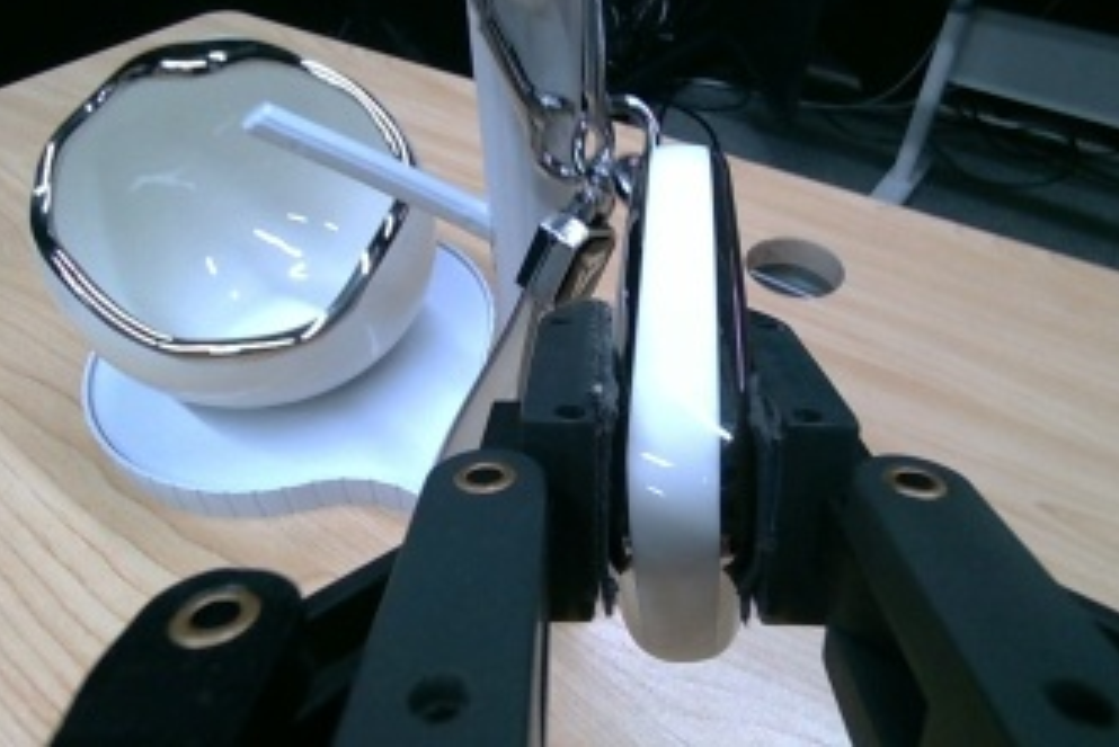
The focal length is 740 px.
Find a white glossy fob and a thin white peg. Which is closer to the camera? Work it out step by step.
White glossy fob: pixel (677, 376), depth ≈ 8.6 cm
Thin white peg: pixel (363, 167), depth ≈ 14.5 cm
Comparison: 8.6 < 14.5
Closer: white glossy fob
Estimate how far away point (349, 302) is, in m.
0.237
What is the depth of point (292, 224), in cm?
31.0
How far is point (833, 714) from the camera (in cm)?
21.6
